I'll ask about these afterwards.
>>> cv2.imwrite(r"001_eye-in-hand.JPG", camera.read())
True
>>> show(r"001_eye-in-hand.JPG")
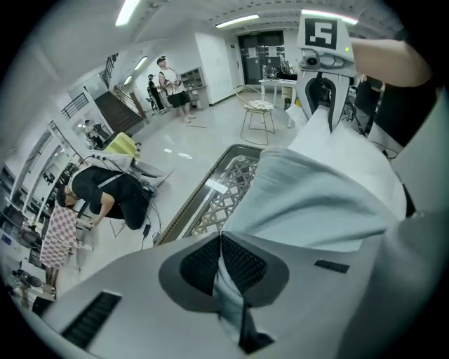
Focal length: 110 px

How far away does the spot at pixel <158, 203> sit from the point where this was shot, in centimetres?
about 113.4cm

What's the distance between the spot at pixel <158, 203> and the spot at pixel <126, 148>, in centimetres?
about 87.1cm

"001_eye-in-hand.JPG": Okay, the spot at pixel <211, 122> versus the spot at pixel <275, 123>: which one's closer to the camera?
the spot at pixel <275, 123>

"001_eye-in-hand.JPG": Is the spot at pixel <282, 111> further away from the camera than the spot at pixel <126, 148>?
yes

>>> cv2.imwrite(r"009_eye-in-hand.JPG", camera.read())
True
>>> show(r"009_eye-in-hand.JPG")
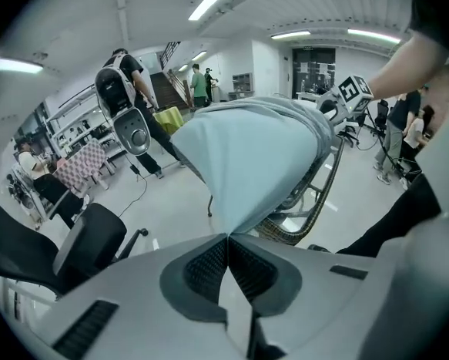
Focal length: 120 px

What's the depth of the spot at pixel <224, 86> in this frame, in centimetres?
about 397.6cm

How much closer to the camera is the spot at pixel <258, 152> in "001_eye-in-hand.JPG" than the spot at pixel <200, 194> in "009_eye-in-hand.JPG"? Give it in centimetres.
81.6cm

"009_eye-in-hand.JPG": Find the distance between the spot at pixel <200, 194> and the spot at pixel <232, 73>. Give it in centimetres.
about 463.1cm

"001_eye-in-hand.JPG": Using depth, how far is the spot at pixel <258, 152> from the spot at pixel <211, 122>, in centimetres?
about 222.5cm

